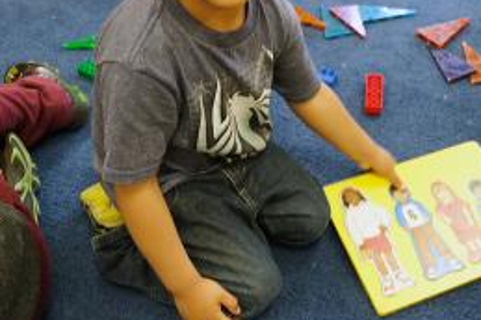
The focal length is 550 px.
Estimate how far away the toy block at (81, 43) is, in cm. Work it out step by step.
Opposite edges: (62, 46), (96, 42)
Actual size ≈ 7.6 cm
Size in the image = √((96 − 62)² + (46 − 42)²) = 34 px
Depth = focal length × actual size / size in the image = 550 × 7.6 / 34 = 122.9 cm
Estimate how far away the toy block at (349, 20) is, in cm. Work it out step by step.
Opposite edges: (331, 7), (366, 36)
Actual size ≈ 10.7 cm
Size in the image = √((366 − 331)² + (36 − 7)²) = 45 px
Depth = focal length × actual size / size in the image = 550 × 10.7 / 45 = 130.8 cm
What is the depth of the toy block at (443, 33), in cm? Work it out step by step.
Opposite edges: (416, 35), (470, 23)
Actual size ≈ 12.6 cm
Size in the image = √((470 − 416)² + (35 − 23)²) = 55 px
Depth = focal length × actual size / size in the image = 550 × 12.6 / 55 = 126.0 cm
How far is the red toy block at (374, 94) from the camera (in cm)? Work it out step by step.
Opposite edges: (375, 72), (373, 116)
Actual size ≈ 8.7 cm
Size in the image = √((375 − 373)² + (116 − 72)²) = 44 px
Depth = focal length × actual size / size in the image = 550 × 8.7 / 44 = 108.8 cm
